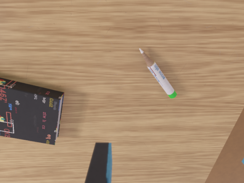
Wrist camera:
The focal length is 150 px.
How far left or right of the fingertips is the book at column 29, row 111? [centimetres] Left: 20.7 centimetres.
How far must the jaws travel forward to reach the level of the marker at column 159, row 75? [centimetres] 19.0 centimetres.
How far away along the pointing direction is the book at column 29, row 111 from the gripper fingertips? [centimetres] 17.8 centimetres.
